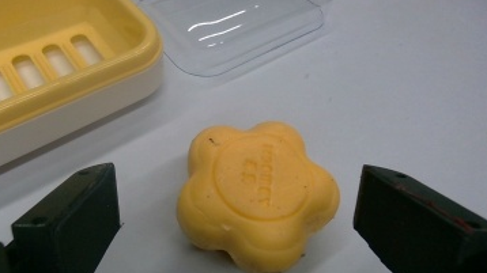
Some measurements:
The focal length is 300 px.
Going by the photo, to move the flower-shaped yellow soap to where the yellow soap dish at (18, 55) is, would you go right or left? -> left
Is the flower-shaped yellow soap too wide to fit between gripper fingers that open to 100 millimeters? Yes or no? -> no
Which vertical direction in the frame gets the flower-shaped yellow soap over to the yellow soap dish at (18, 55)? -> up
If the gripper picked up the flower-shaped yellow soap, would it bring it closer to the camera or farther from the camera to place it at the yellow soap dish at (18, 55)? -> farther
